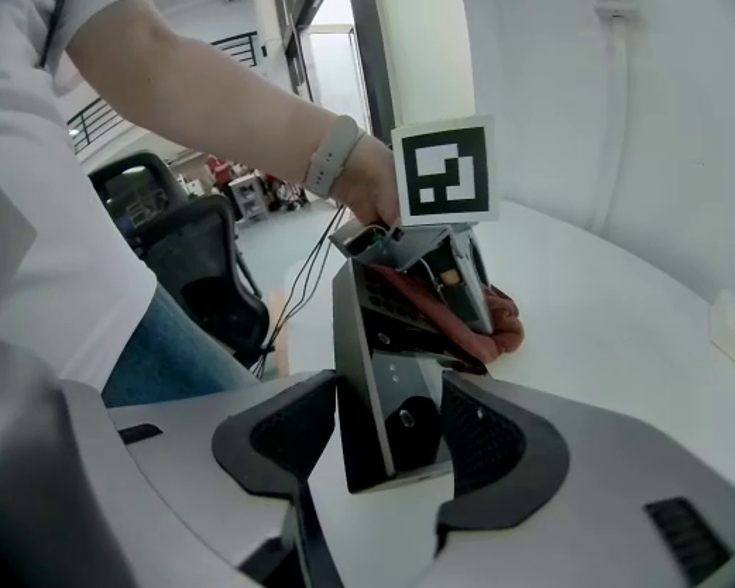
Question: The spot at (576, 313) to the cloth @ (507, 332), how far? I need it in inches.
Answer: 5.5

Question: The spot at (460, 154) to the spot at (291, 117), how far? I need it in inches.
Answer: 5.4

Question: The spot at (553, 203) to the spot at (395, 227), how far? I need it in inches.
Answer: 20.8

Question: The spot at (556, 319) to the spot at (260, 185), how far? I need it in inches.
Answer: 148.5

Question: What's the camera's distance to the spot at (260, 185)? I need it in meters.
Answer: 2.940

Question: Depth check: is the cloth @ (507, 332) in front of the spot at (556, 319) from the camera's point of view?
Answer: yes

